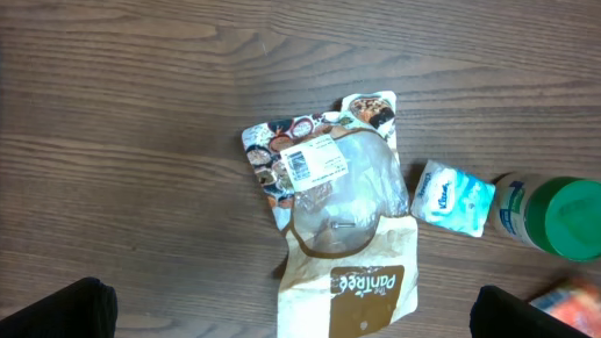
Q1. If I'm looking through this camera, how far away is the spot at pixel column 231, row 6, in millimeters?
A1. Somewhere near 353 mm.

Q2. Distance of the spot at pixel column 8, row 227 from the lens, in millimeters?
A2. Roughly 350 mm from the viewpoint.

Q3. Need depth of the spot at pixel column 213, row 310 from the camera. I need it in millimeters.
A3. Approximately 368 mm.

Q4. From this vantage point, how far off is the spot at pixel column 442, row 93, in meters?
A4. 0.372 m, roughly.

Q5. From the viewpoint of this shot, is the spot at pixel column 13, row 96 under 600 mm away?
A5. yes

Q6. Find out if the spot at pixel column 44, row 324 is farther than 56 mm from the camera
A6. yes

